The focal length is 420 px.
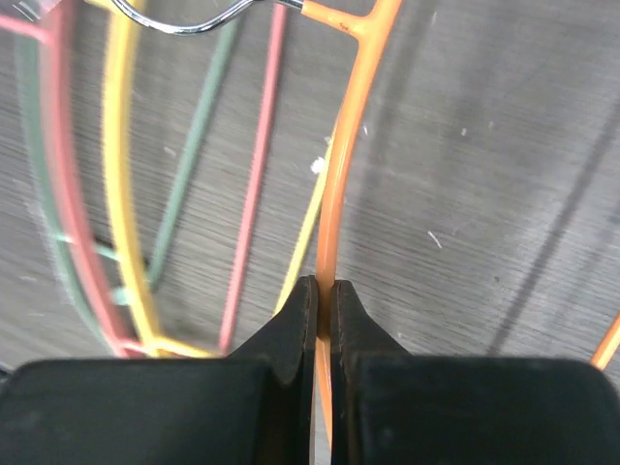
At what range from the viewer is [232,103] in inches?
8.34

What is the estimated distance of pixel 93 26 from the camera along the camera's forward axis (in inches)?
8.92

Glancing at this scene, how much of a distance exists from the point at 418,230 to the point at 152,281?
0.149m

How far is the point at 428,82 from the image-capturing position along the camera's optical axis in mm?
186

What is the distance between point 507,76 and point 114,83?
193mm

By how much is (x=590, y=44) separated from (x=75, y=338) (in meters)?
0.311

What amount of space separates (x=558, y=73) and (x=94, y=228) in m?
0.247

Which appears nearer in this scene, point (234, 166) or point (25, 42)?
point (234, 166)

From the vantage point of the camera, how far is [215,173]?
22.0cm

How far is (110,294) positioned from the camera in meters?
0.243

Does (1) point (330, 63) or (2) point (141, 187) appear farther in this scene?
(2) point (141, 187)

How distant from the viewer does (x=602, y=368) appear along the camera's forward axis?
183 millimetres

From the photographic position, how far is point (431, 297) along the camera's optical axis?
0.200 metres

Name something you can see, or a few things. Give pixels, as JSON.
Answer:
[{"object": "orange hanger", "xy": [352, 145]}]

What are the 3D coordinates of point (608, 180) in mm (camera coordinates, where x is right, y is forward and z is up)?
(128, 172, 22)

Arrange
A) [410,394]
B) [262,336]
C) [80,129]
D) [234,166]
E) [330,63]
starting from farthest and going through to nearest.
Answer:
[80,129], [234,166], [330,63], [262,336], [410,394]

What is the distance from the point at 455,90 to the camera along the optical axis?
18.3 centimetres

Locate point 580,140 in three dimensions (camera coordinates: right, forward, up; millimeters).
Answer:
(116, 172, 39)
